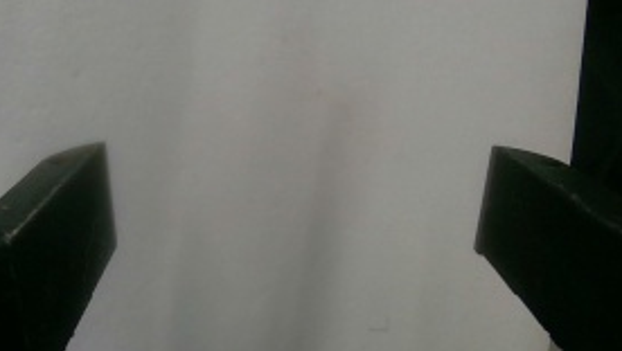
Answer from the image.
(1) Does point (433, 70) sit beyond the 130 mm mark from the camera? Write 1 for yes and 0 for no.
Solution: 1
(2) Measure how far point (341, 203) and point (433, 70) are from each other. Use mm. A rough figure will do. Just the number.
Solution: 54
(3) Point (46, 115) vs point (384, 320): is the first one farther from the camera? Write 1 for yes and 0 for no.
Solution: 0
